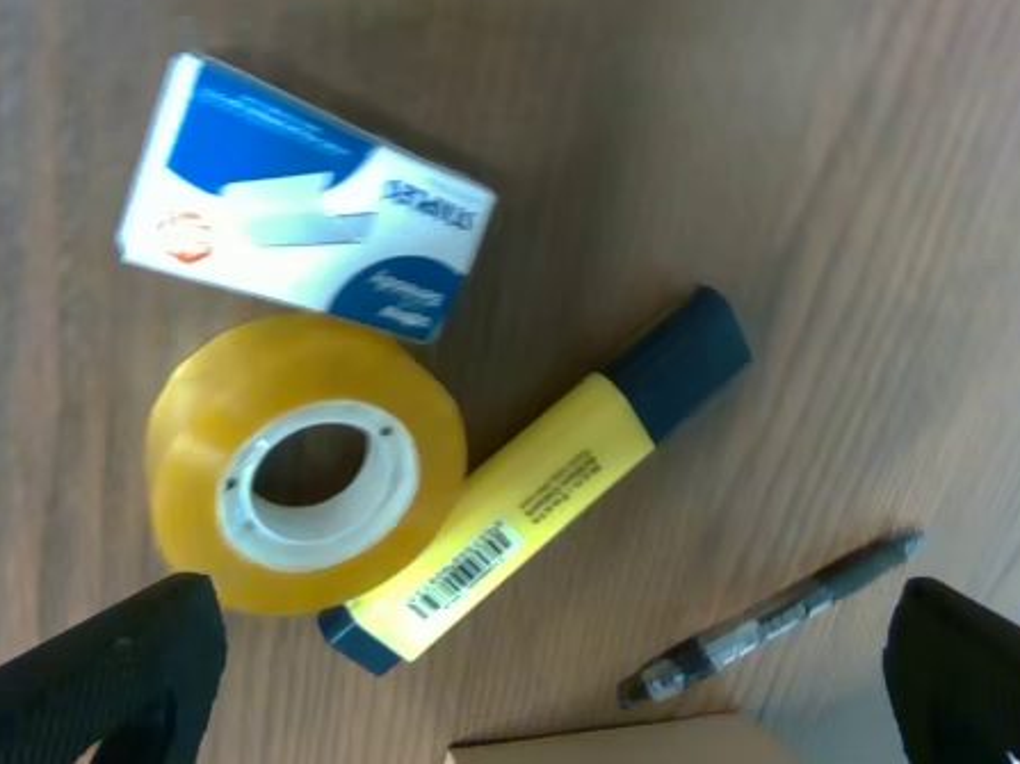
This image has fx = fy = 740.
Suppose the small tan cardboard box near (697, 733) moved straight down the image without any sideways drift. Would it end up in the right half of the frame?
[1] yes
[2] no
1
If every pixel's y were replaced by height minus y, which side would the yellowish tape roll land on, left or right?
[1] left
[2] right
1
